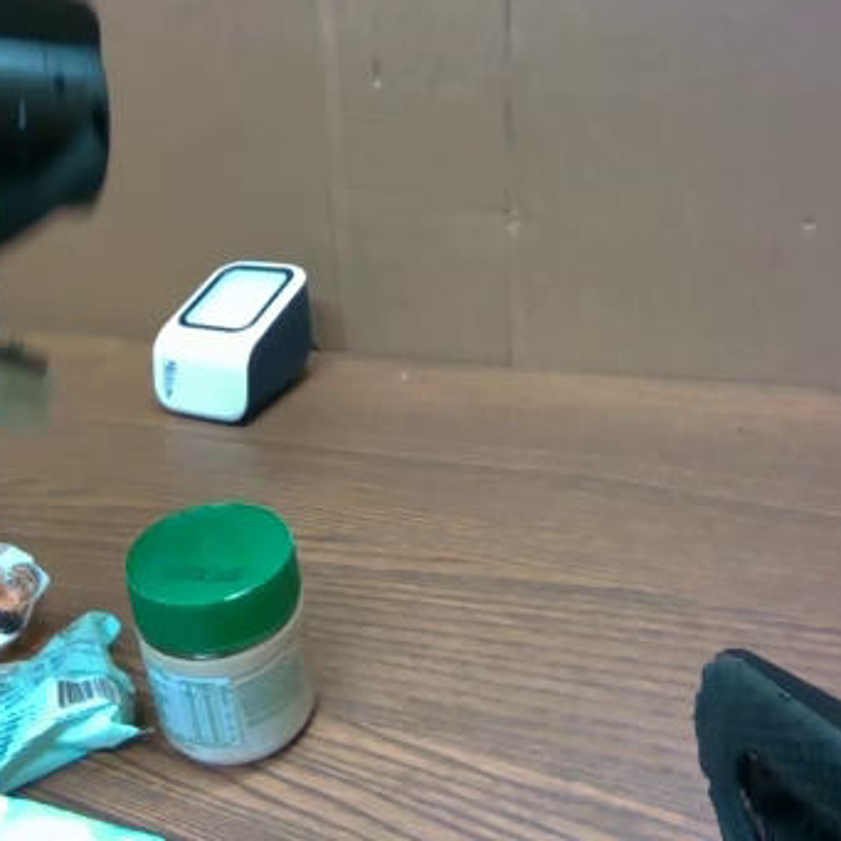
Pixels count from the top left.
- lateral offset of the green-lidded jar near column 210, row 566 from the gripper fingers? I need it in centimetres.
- 4.1cm left
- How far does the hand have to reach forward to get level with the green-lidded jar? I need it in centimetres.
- 17.5cm
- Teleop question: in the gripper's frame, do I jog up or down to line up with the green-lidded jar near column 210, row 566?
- down
